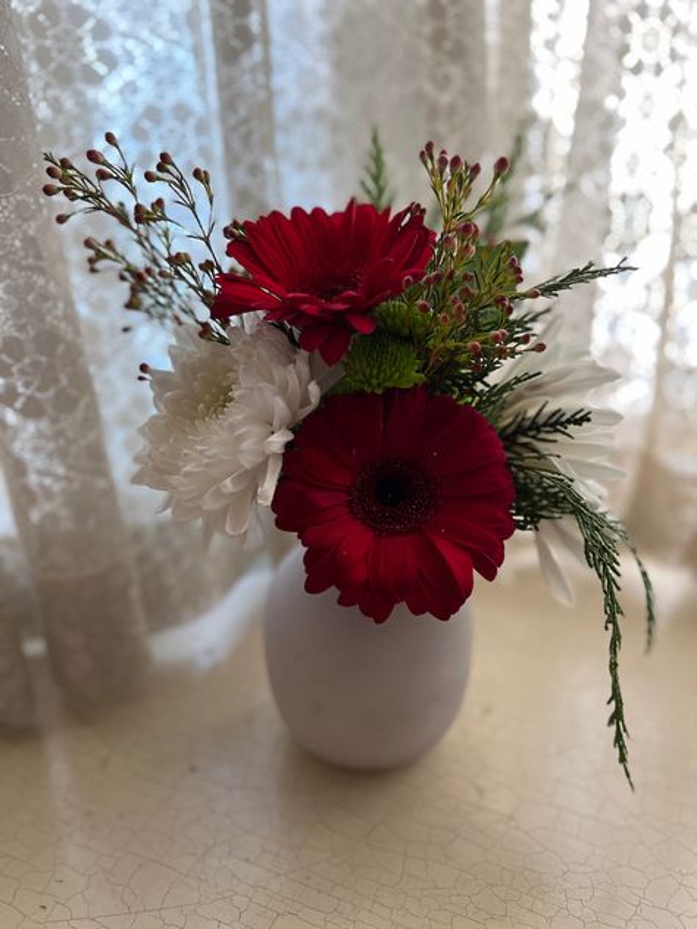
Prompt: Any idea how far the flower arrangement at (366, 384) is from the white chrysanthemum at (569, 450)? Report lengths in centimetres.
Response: 9.9 cm

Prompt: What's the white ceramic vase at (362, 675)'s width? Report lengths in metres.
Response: 0.093 m

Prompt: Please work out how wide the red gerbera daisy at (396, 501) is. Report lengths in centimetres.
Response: 9.4 cm

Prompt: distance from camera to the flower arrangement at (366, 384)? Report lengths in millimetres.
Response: 514 mm

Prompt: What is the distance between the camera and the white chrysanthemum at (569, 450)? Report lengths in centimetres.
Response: 55.2 cm

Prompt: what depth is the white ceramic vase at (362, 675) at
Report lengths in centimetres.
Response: 56.4 cm

